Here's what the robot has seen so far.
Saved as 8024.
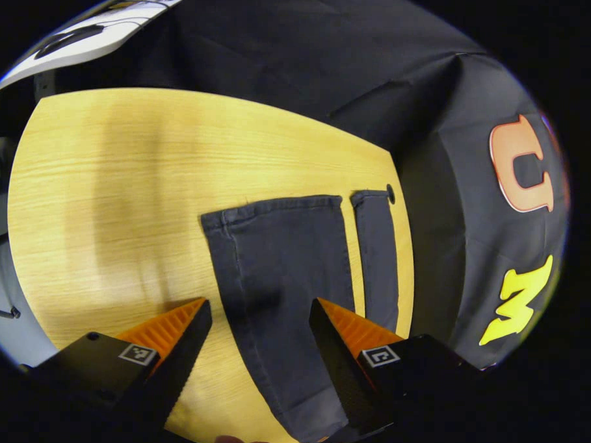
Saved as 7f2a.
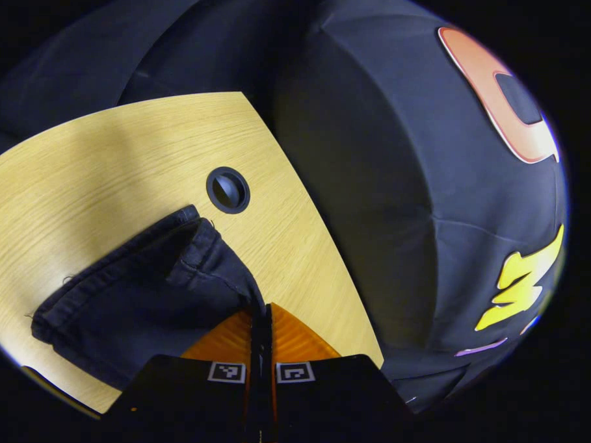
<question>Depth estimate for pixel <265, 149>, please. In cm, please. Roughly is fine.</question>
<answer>That's 27 centimetres.</answer>
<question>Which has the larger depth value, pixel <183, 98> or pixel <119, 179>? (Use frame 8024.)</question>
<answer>Pixel <183, 98> is further.</answer>
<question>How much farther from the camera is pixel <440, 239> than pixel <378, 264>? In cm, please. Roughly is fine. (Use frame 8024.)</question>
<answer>Roughly 15 centimetres farther from the camera.</answer>
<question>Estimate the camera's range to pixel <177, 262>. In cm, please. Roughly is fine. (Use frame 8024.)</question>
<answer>I'd estimate 13 centimetres.</answer>
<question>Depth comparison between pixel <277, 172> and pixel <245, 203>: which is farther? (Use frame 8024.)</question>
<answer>Pixel <277, 172> sits farther back.</answer>
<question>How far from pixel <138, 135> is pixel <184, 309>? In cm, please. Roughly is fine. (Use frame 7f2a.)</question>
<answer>About 17 centimetres.</answer>
